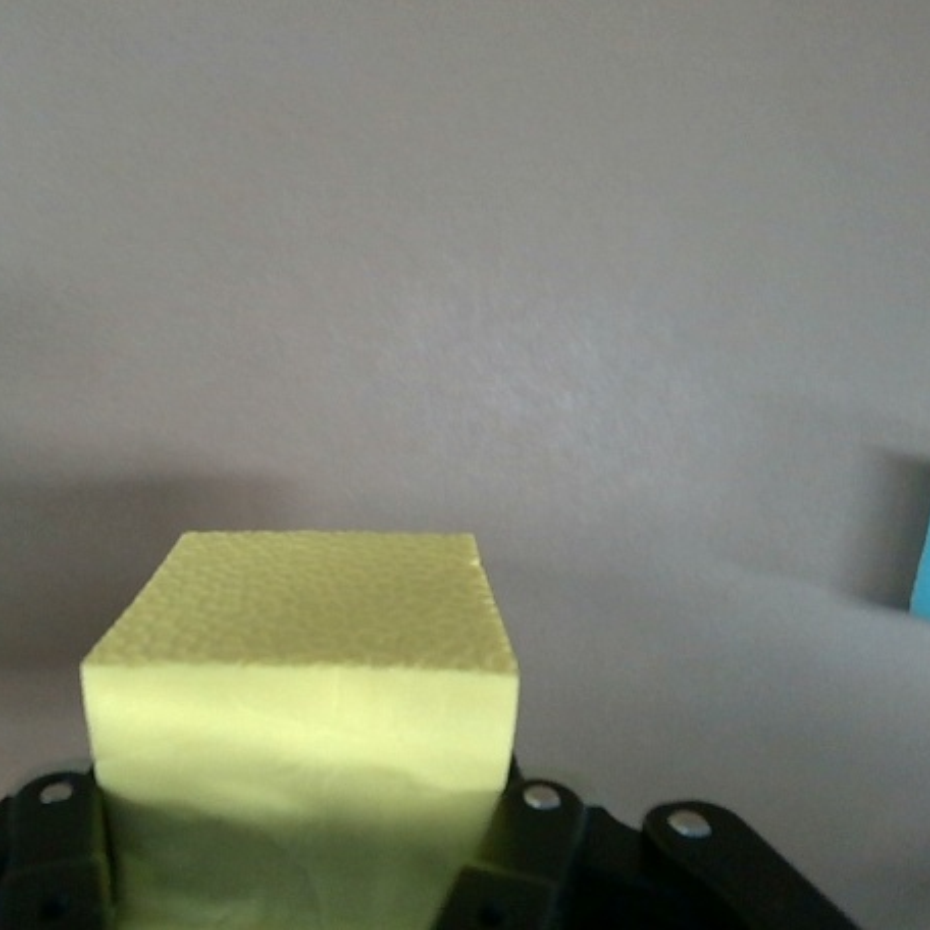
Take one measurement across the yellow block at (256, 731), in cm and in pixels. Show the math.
Actual size ≈ 5.9 cm
Edge pixels: (90, 731), (512, 731)
Size in the image = 512 - 90 = 422 px
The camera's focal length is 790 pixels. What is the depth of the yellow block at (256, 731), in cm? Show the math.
Distance from the camera = focal length · actual size / size in the image = 790 · 5.9 / 422 = 11.0 cm
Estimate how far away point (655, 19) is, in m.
0.244
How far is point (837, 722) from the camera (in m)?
0.300
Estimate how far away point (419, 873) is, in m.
0.115
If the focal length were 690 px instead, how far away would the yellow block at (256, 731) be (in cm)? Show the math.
Distance from the camera = focal length · actual size / size in the image = 690 · 5.9 / 422 = 9.6 cm
